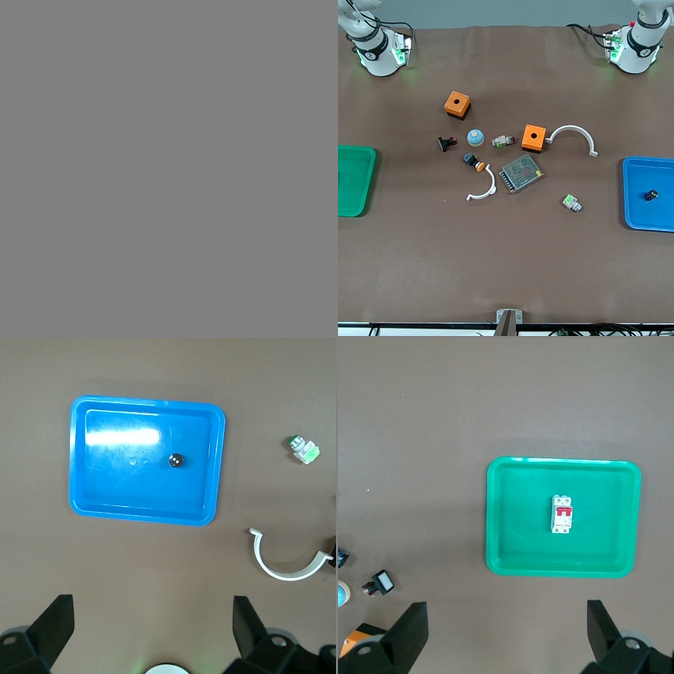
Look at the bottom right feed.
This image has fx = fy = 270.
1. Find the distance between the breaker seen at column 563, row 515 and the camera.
About 54.8 centimeters.
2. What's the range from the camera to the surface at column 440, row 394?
About 59.6 centimeters.
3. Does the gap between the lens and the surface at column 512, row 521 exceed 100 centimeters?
No.
